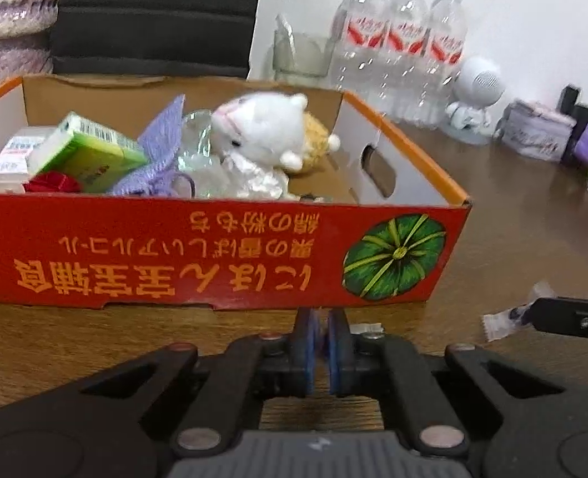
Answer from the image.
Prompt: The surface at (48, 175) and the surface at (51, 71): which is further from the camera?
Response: surface at (51, 71)

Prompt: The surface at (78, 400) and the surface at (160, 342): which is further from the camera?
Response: surface at (160, 342)

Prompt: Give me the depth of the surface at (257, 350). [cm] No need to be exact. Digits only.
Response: 10

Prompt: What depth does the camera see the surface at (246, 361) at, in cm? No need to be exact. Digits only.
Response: 9

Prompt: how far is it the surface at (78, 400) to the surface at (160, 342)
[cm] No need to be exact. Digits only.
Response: 13

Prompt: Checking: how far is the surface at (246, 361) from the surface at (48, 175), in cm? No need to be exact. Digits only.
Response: 18

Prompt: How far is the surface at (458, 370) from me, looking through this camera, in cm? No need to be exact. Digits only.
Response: 8

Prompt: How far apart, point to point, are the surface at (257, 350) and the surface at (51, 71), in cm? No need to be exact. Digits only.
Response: 58

